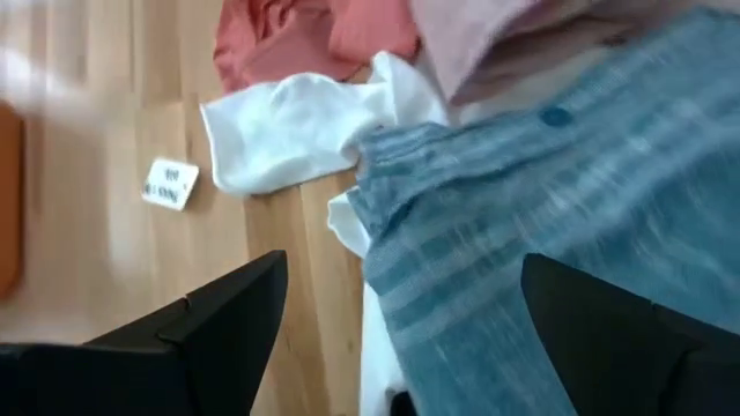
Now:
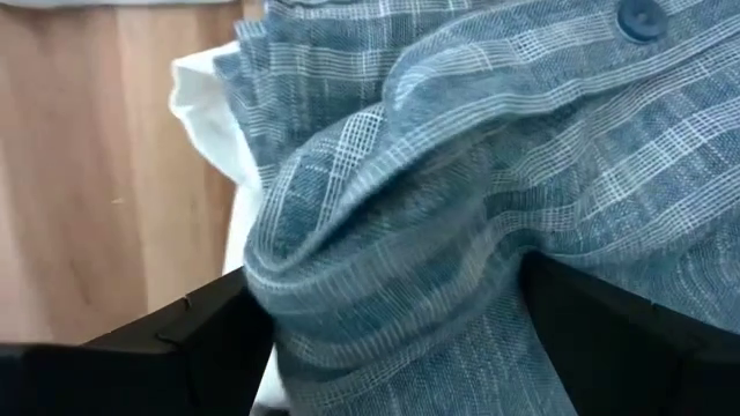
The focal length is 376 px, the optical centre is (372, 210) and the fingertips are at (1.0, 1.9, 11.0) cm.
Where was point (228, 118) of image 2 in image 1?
[357, 225]
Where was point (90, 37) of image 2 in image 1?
[289, 201]
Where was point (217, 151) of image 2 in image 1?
[353, 244]
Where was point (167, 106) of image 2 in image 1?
[325, 225]
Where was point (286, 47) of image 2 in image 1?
[377, 179]
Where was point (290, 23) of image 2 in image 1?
[378, 169]
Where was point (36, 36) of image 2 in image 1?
[266, 206]
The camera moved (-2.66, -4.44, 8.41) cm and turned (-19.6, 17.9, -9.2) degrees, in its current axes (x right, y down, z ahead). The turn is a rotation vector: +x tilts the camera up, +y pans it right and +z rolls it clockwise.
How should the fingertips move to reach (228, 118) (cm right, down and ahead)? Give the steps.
Match in image 1: (357, 225)
Lens distortion: small
Without the rotation = (357, 225) rotated by (19.6, -17.9, 9.2) degrees = (238, 75)
Shift in y = 75 − 118 = -43 px
Pixels from centre = 75 − 210 = -135 px
Depth = (focal length × move down − pixels from centre × move ahead) ÷ shift = (376 × (-4.44) − (-135) × 8.41) ÷ (-43) = (-1669.44 − (-1135.35)) ÷ (-43) = -534.09 ÷ (-43) = 12.4 cm
Right of the camera = (x − centre x) × depth ÷ focal length = (228 − 372) × 12.4 ÷ 376 = -4.7 cm
Down from the camera = (y − centre y) × depth ÷ focal length = (118 − 210) × 12.4 ÷ 376 = -3.0 cm
Offset = (right, down, depth) − fingertips = (-4.7, -3.0, 12.4) − (1.0, 1.9, 11.0) = (-5.7, -4.9, 1.4) cm
Between the fingers? no
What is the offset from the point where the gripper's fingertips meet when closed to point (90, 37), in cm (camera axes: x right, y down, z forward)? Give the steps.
Match in image 1: (289, 201)
Lens distortion: small
Without the rotation = (289, 201) rotated by (19.6, -17.9, 9.2) degrees = (153, 27)
Shift in x = 153 − 90 = 63 px
Pixels from centre = 153 − 372 = -219 px
Depth = (focal length × move right − pixels from centre × move ahead) ÷ shift = (376 × (-2.66) − (-219) × 8.41) ÷ 63 = (-1000.16 − (-1841.79)) ÷ 63 = 841.63 ÷ 63 = 13.4 cm
Right of the camera = (x − centre x) × depth ÷ focal length = (90 − 372) × 13.4 ÷ 376 = -10.1 cm
Down from the camera = (y − centre y) × depth ÷ focal length = (37 − 210) × 13.4 ÷ 376 = -6.2 cm
Offset = (right, down, depth) − fingertips = (-10.1, -6.2, 13.4) − (1.0, 1.9, 11.0) = (-11.1, -8.1, 2.4) cm
Between the fingers? no
